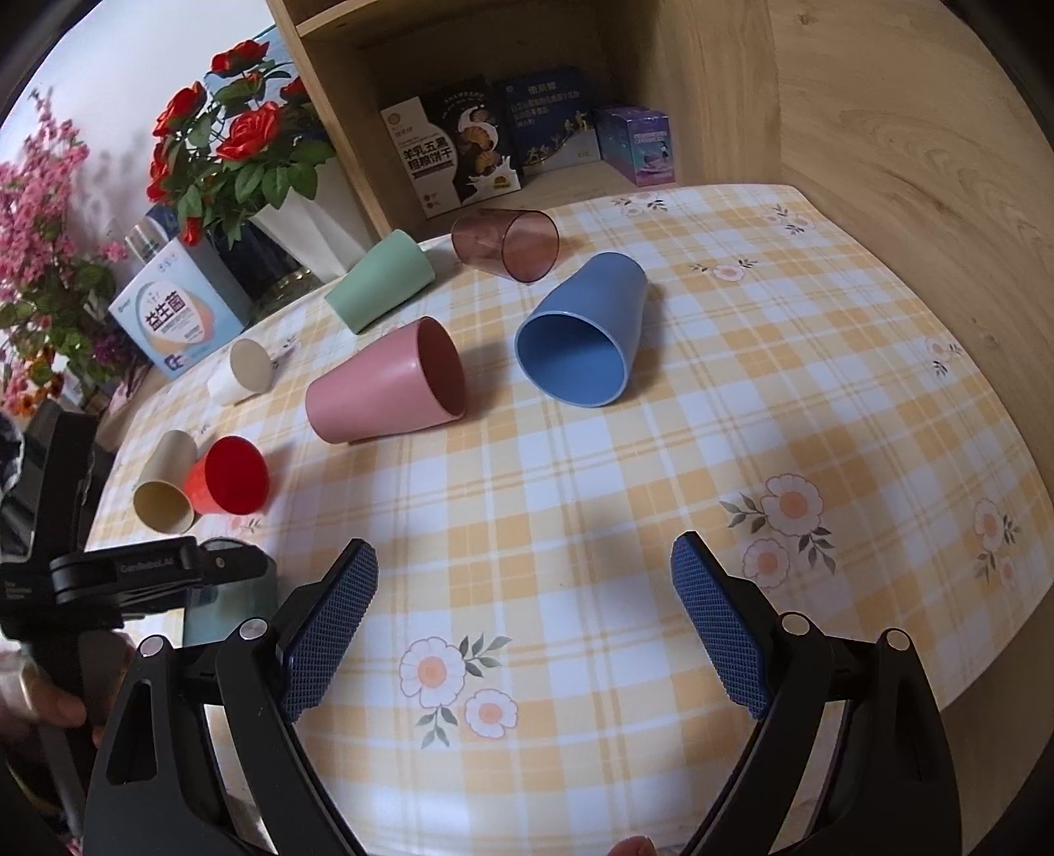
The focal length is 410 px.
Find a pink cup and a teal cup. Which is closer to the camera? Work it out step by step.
Pink cup: pixel (404, 384), depth ≈ 23.4 cm
Teal cup: pixel (393, 272), depth ≈ 36.2 cm
Compare the depths: 23.4 < 36.2
Closer to the camera: pink cup
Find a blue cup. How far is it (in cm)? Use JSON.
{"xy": [576, 346], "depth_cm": 27.3}
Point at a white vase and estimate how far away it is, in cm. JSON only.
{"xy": [323, 233], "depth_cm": 42.9}
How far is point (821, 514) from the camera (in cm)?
17.4
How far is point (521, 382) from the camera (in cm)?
28.6
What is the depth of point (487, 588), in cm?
20.4
